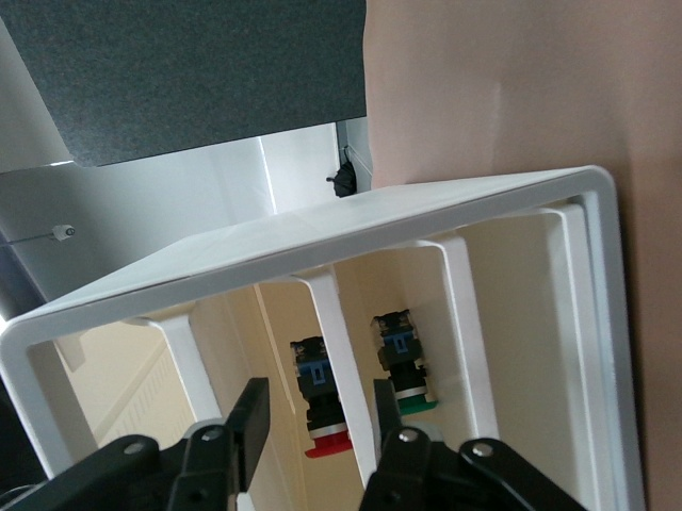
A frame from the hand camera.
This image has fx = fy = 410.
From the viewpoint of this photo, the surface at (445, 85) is 36.5cm away.
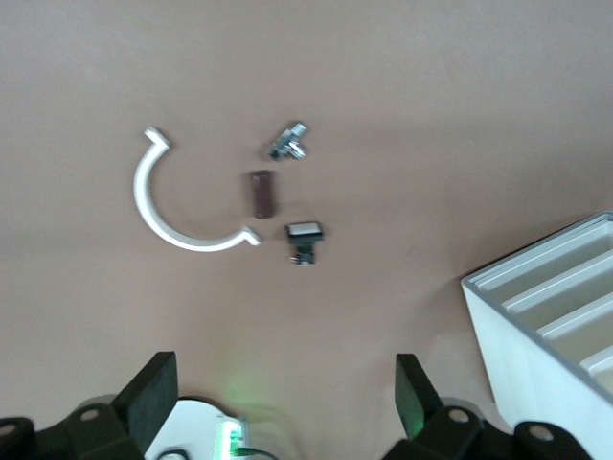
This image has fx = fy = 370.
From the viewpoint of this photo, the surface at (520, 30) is 49.1cm away.
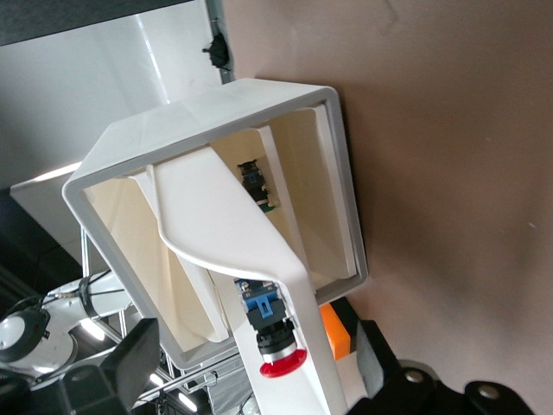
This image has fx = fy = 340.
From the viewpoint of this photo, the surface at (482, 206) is 23.8cm away.
